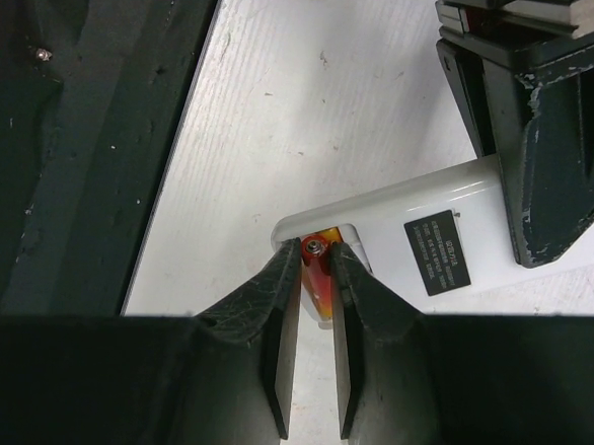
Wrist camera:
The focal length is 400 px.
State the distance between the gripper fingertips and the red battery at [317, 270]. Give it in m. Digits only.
0.007

